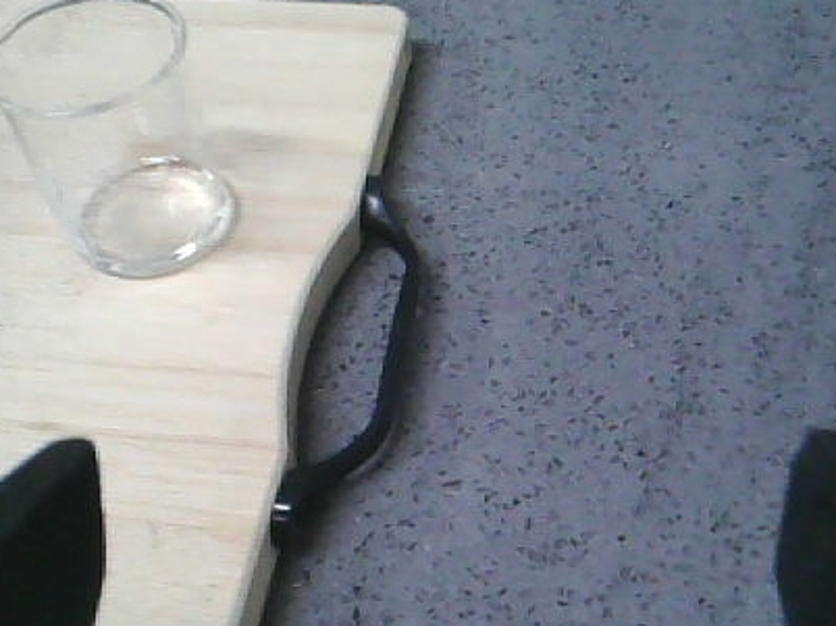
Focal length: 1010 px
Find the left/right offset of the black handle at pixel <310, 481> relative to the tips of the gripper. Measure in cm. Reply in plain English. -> The lateral shift required before the jaws line up with the black handle at pixel <310, 481> is 3.3 centimeters to the left.
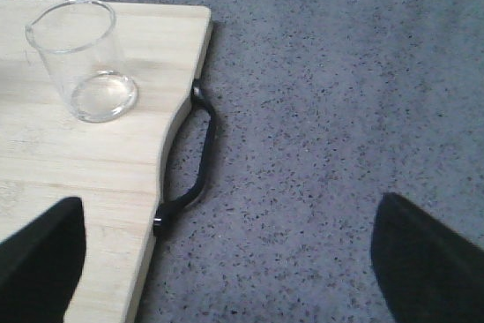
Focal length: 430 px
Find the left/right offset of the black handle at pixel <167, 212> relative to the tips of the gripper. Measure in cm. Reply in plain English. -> The lateral shift required before the jaws line up with the black handle at pixel <167, 212> is 3.6 centimeters to the left.
